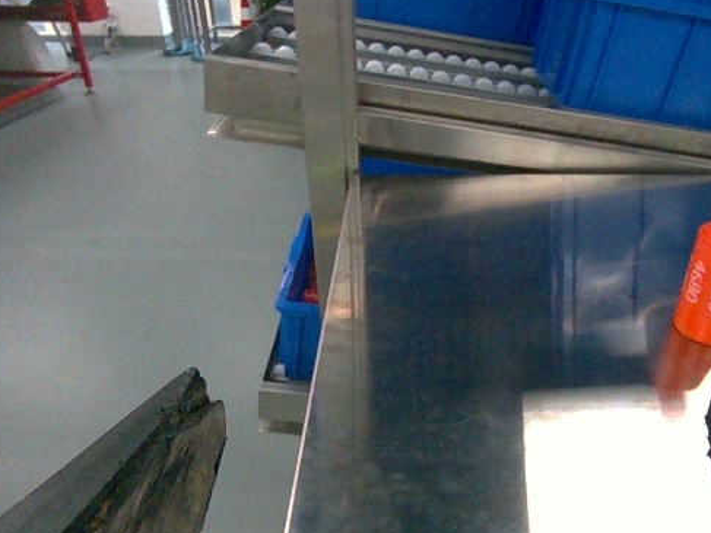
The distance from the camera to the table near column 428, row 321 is 0.471 m.
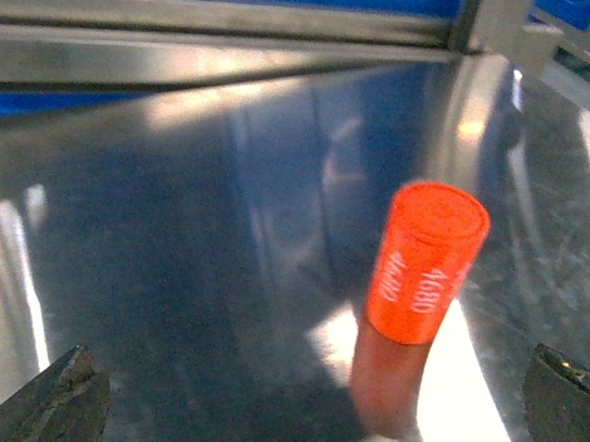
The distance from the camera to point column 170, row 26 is 0.523 m.
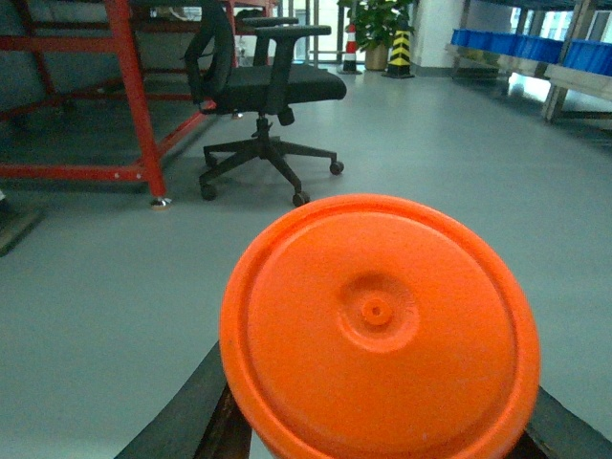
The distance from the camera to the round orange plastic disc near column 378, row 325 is 0.064 m.
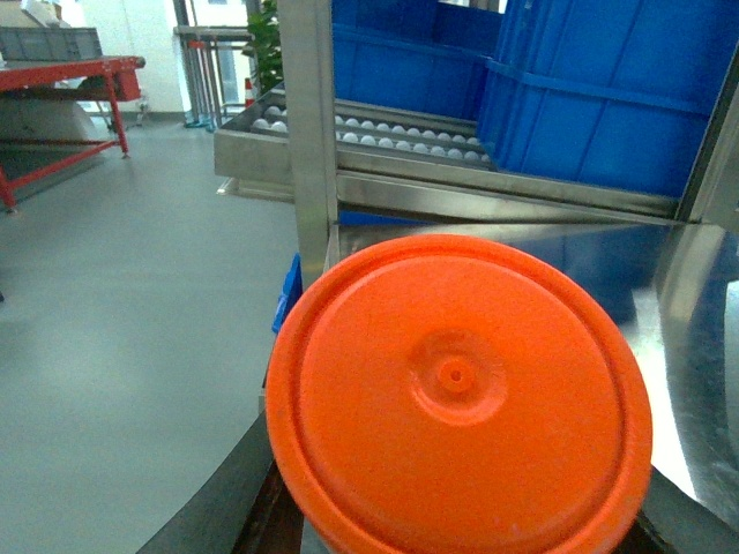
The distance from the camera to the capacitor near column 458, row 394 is 0.064 m.
